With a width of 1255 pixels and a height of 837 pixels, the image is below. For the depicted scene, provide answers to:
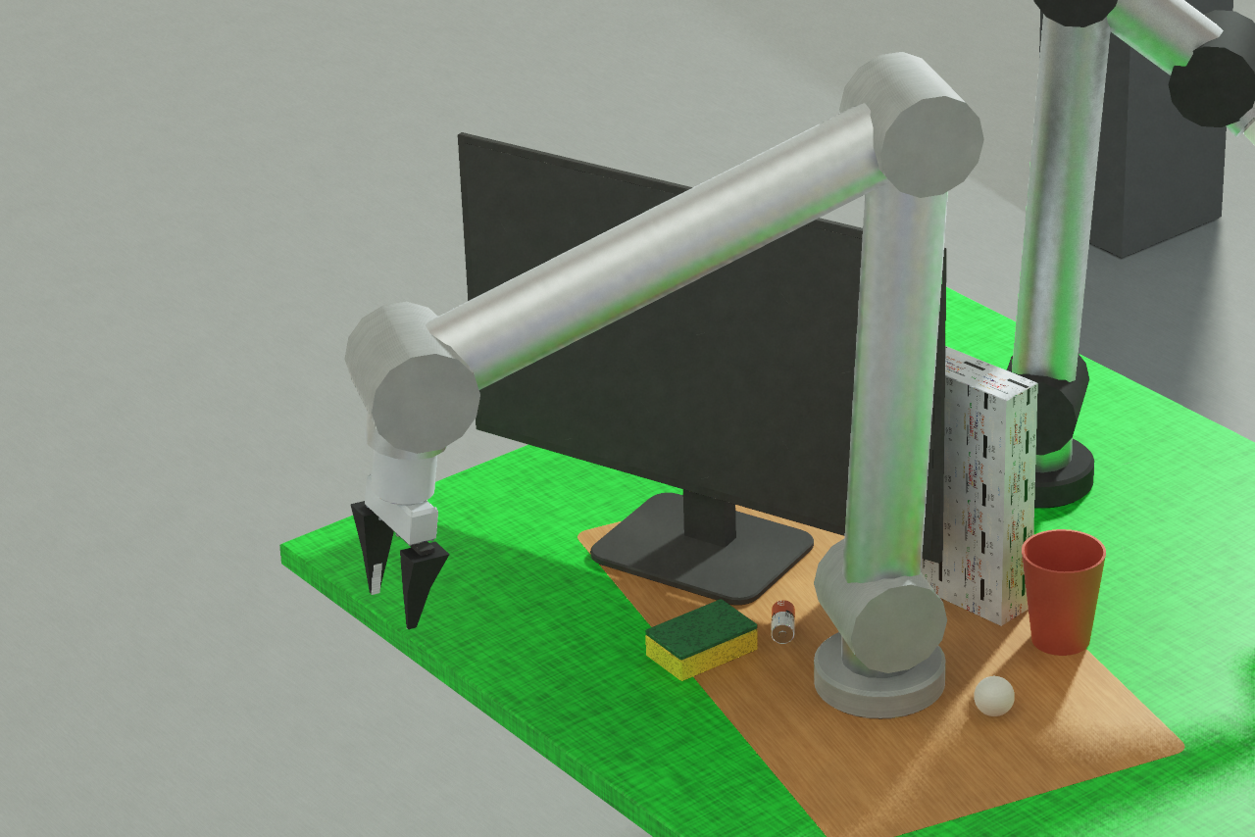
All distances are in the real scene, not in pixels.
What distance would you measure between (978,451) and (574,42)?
3.368 m

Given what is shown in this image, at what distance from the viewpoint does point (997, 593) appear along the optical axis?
3.791 meters

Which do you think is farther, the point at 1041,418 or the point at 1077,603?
the point at 1041,418

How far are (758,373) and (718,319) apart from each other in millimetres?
75

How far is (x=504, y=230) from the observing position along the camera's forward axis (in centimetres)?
391.5

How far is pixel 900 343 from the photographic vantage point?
3.473 meters

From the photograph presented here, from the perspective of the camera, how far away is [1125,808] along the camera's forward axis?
3503 mm

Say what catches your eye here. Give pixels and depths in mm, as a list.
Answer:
- ball (994, 696): 3628 mm
- cup (1062, 588): 3698 mm

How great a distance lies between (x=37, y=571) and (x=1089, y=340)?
1793 mm

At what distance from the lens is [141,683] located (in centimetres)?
495.3

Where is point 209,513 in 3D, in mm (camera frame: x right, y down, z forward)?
(-652, 148, 5370)

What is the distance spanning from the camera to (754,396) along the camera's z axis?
12.529 feet

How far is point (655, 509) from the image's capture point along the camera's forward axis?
403.6 cm

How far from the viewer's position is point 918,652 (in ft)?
11.930

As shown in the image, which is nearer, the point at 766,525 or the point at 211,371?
the point at 766,525

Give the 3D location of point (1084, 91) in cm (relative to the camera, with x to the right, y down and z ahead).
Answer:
(50.3, -36.0, 379.0)

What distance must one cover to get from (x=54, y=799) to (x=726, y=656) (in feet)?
4.367

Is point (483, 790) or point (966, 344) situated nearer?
point (966, 344)
